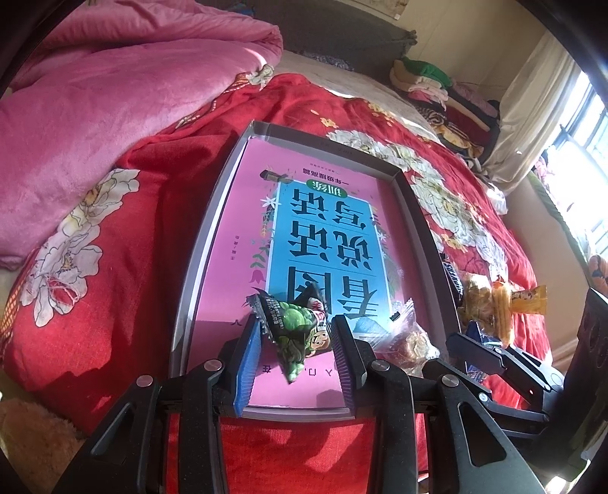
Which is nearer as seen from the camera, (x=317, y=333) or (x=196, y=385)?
(x=196, y=385)

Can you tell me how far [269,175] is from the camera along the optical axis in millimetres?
248

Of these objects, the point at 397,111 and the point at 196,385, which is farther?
the point at 397,111

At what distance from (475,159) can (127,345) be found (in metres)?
2.007

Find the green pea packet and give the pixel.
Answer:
(293, 323)

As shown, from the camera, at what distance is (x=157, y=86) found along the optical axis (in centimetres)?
20.0

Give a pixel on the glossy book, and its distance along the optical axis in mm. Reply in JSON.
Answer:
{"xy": [323, 236], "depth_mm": 223}

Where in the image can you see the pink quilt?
[95,114]

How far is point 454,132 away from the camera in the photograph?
1268 millimetres

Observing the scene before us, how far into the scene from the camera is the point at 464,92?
1.114m

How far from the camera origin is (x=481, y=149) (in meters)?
1.291

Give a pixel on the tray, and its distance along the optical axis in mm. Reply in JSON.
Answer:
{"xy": [201, 258], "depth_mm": 161}

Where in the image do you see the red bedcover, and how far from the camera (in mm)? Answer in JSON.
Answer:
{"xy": [133, 304], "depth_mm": 139}

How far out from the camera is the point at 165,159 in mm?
206

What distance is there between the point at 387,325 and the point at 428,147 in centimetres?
64.9

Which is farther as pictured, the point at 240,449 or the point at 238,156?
the point at 238,156

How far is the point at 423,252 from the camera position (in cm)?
24.2

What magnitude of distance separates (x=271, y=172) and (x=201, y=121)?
0.141m

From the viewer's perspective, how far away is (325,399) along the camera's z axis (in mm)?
142

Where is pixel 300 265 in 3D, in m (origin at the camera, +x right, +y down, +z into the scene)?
(0.001, 0.004, 0.198)

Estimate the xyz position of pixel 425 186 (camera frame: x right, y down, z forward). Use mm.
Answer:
(232, -137, 374)

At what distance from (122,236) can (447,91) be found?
79.30 inches
